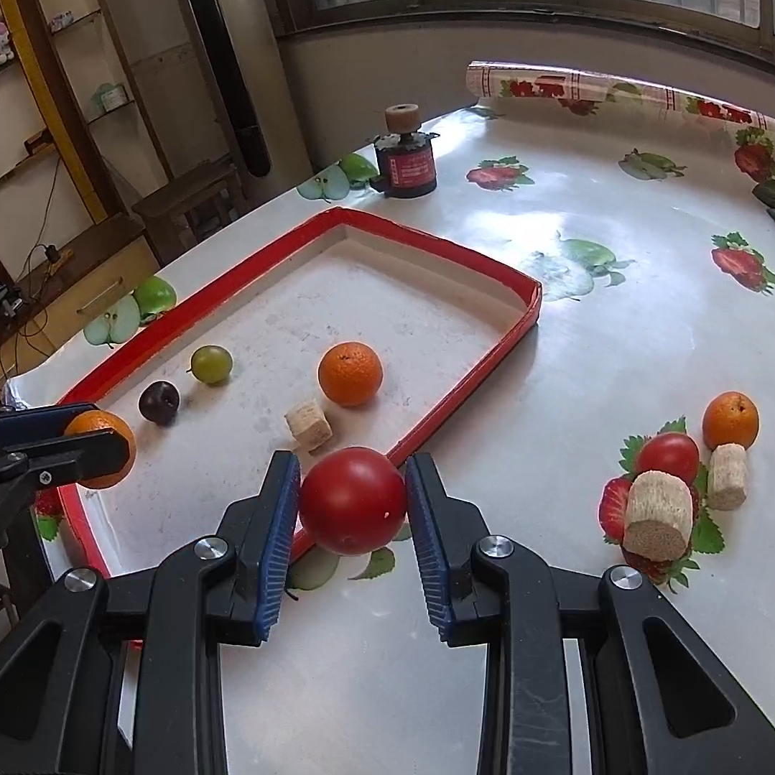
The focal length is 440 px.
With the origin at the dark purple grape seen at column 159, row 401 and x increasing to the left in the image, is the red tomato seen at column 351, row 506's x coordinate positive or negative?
negative

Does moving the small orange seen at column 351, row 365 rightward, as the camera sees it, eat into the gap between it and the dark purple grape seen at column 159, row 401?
no

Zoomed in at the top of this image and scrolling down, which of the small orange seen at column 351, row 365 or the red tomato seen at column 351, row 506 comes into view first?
the small orange

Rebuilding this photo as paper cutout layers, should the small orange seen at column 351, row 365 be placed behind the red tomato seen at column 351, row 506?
yes

